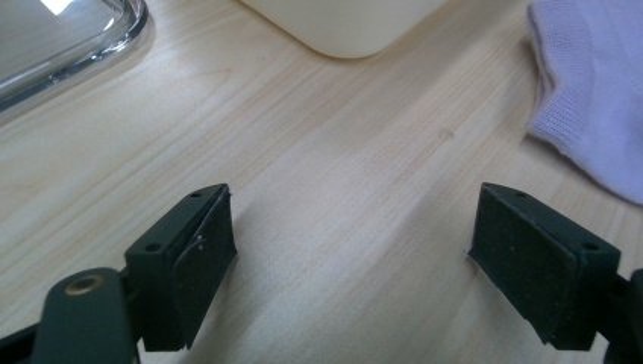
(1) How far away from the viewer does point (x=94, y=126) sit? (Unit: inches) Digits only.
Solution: 5.0
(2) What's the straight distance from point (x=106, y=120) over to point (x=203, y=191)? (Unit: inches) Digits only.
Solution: 2.9
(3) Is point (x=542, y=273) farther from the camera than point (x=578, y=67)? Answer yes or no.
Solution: No.
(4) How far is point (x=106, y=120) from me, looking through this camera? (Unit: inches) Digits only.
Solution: 5.0
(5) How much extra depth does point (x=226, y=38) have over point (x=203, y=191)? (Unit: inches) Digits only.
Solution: 2.6
